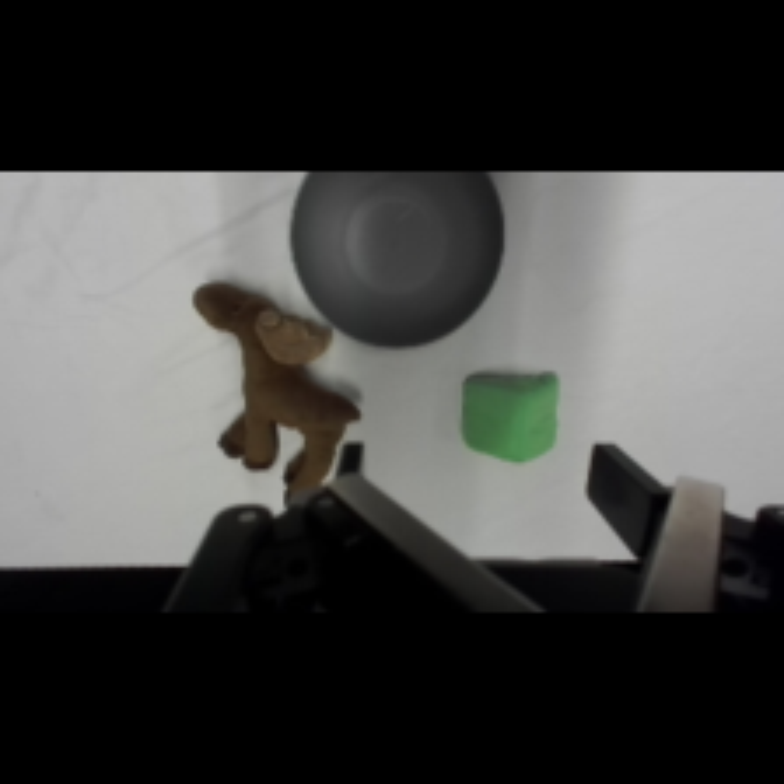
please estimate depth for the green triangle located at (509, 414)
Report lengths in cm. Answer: Approx. 42 centimeters.
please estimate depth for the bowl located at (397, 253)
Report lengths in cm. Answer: Approx. 39 centimeters.
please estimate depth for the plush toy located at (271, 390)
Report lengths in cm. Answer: Approx. 39 centimeters.
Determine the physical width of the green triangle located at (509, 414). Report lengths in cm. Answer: Approx. 10 centimeters.
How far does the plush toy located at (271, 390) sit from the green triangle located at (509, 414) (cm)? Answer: Approx. 23 centimeters.
